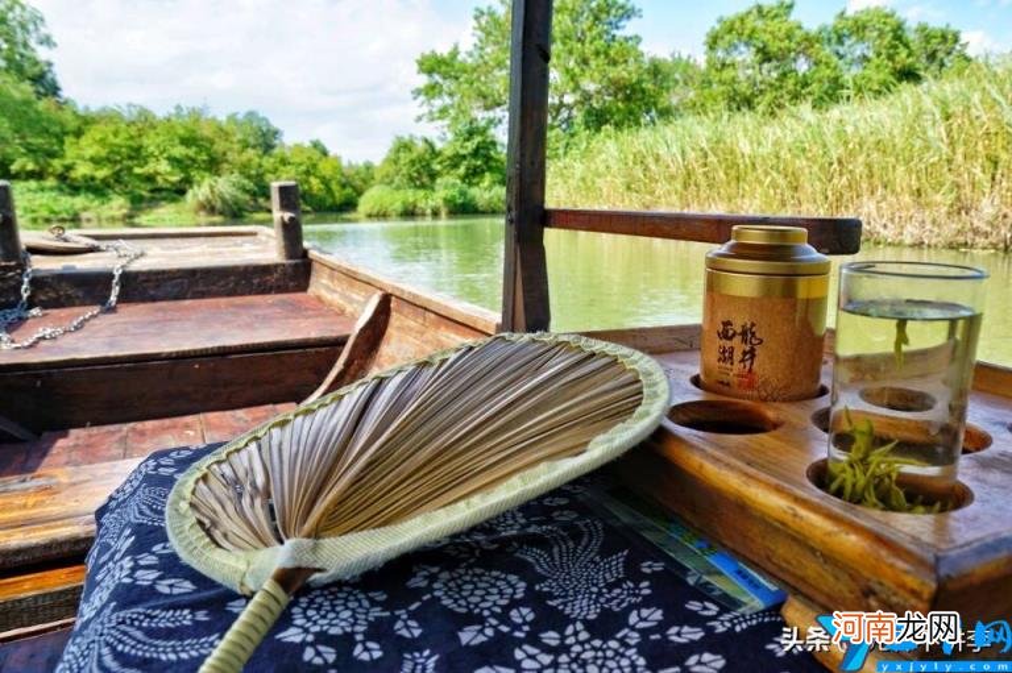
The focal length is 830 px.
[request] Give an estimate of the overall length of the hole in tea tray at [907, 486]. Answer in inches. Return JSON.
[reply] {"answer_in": 3.5}
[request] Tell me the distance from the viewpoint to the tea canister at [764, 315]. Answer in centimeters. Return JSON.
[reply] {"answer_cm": 57.4}
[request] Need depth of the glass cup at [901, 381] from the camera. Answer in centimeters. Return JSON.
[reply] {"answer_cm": 46.0}
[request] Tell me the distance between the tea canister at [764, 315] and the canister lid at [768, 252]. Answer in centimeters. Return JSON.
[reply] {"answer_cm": 4.4}
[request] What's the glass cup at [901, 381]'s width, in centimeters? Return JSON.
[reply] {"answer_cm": 7.4}
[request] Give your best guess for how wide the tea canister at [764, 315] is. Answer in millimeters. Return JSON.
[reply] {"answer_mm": 86}
